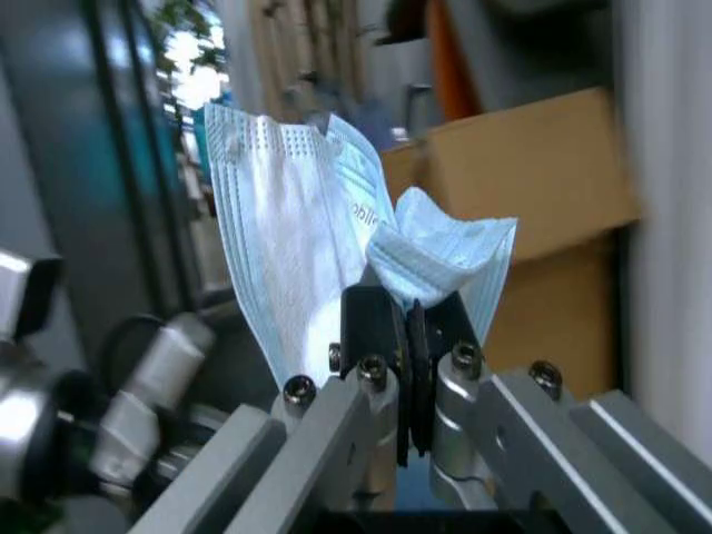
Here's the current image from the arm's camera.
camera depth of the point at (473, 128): 533mm
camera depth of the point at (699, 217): 482mm
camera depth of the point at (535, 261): 590mm
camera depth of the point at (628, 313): 635mm
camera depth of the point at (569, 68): 881mm
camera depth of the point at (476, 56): 846mm
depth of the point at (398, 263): 120mm
